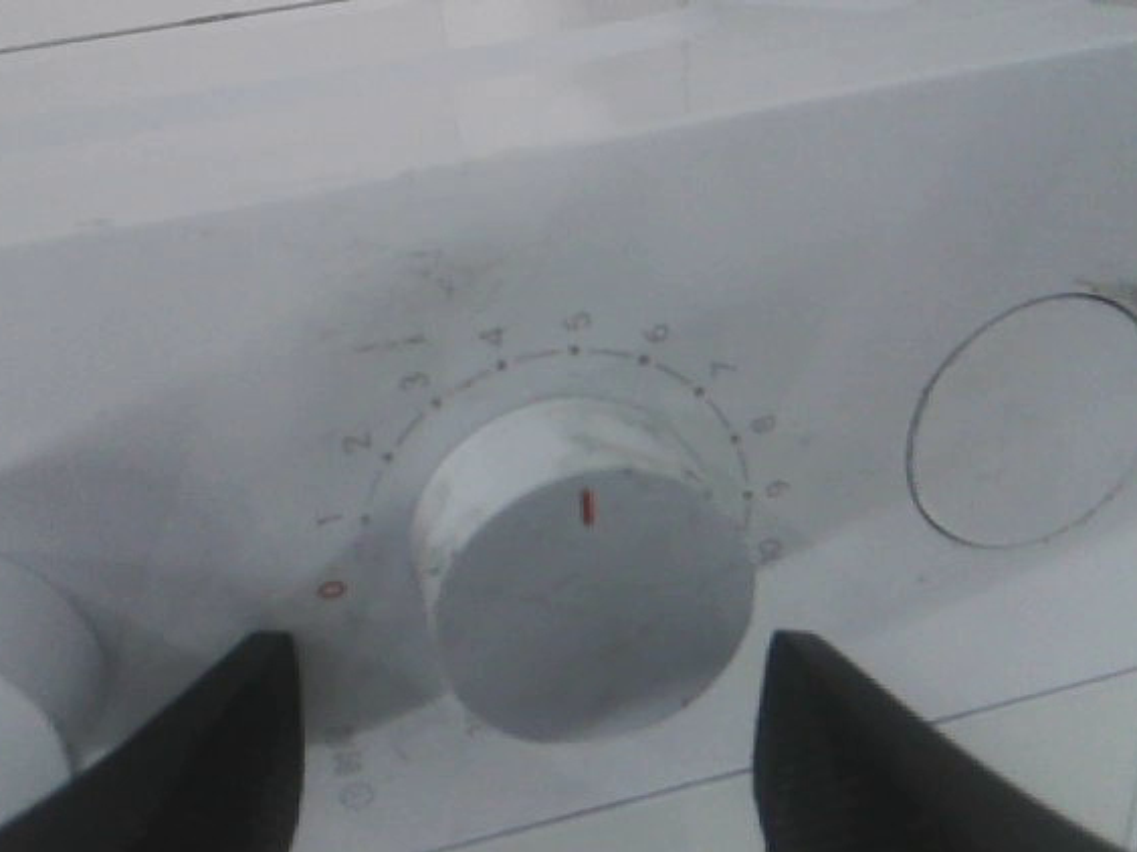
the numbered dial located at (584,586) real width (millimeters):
35
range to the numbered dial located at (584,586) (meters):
0.107
